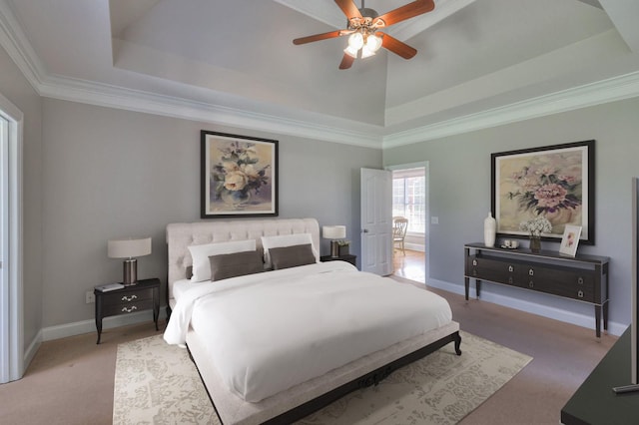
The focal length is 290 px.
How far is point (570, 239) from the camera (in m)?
3.363
